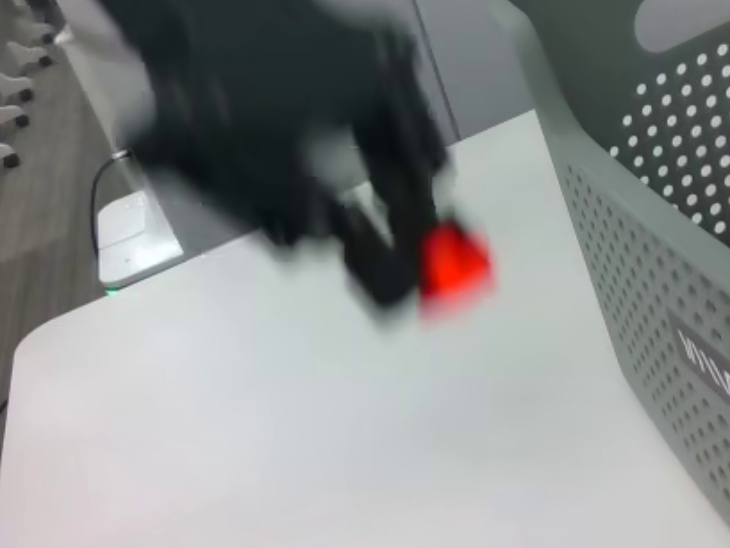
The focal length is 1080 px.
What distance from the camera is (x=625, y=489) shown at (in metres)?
0.427

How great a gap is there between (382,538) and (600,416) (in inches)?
4.18

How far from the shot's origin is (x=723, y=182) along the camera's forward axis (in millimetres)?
483

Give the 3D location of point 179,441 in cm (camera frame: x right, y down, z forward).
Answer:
(-9.6, 8.7, 56.6)

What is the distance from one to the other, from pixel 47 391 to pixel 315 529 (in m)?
0.253

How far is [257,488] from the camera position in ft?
1.676

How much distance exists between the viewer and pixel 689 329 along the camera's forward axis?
32.2 centimetres

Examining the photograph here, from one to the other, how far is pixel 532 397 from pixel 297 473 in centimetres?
11.5

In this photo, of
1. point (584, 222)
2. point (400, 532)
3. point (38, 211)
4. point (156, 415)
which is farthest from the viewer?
point (38, 211)

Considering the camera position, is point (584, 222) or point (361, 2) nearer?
point (584, 222)

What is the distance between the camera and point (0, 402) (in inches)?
83.19

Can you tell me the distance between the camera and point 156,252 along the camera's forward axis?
1.892 m

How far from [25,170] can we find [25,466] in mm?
2774

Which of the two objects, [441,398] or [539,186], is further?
[539,186]

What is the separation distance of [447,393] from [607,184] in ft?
0.713

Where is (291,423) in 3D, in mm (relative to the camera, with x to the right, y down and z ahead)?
(-36, 75, 543)

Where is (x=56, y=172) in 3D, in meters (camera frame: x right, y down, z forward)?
(-0.880, -0.291, 3.103)

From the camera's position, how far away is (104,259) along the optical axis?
6.412ft

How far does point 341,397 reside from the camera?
1.789 feet

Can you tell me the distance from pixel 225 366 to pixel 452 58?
1.125ft

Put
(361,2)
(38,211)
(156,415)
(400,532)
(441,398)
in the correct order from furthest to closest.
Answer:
(38,211) → (361,2) → (156,415) → (441,398) → (400,532)

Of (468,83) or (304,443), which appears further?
(468,83)

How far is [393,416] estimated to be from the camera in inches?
20.35
